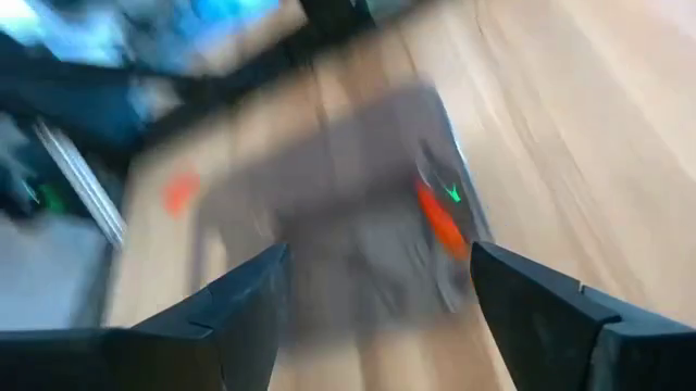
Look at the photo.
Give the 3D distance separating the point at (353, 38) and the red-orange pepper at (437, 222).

Approximately 23.4 centimeters.

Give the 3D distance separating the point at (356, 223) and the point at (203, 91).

Approximately 29.9 centimeters.

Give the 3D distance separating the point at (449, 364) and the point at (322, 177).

Approximately 18.0 centimeters.

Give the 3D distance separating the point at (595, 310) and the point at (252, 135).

Approximately 38.4 centimeters.

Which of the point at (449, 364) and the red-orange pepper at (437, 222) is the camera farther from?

The red-orange pepper at (437, 222).

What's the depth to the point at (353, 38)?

Approximately 37.8 centimeters.

